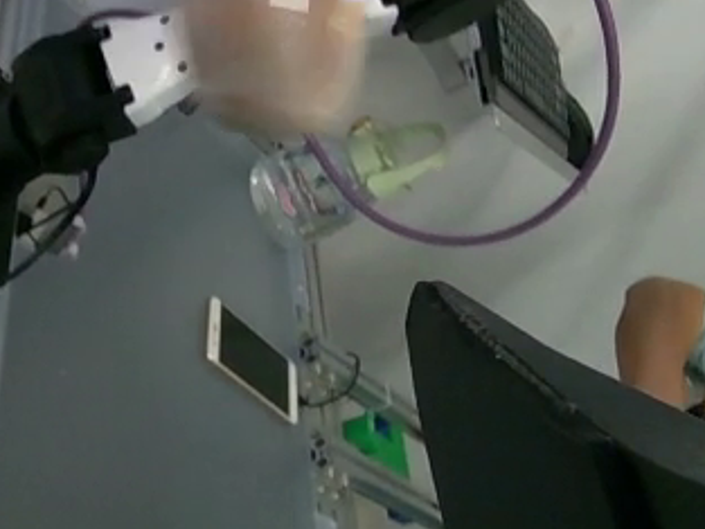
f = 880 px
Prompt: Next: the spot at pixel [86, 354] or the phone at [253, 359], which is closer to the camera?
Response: That's the spot at pixel [86, 354].

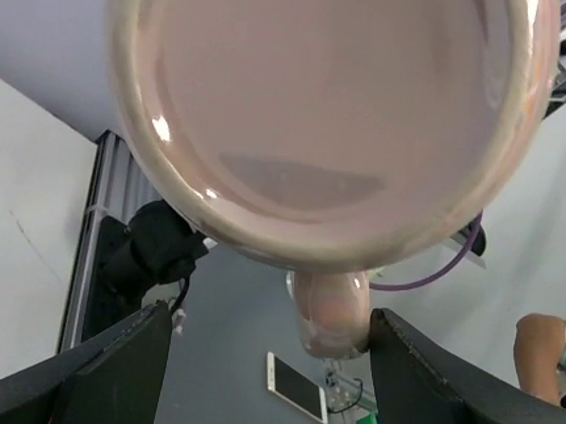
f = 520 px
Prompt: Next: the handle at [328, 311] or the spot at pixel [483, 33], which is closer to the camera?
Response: That's the spot at pixel [483, 33].

